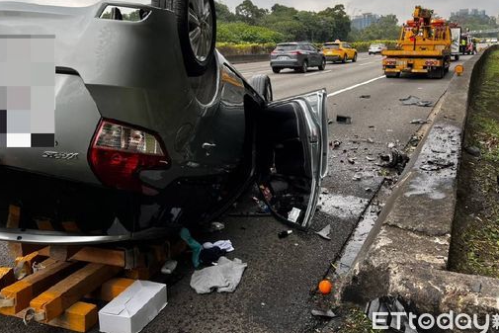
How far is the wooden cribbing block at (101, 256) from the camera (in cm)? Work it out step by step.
Edge pixels: (71, 256), (125, 265)
Real size ≈ 30.5 cm
Size in pixels = √((125 - 71)² + (265 - 256)²) = 55 px
Focal length ≈ 450 px
Depth = focal length × real size / size in pixels = 450 × 30.5 / 55 = 249.5 cm
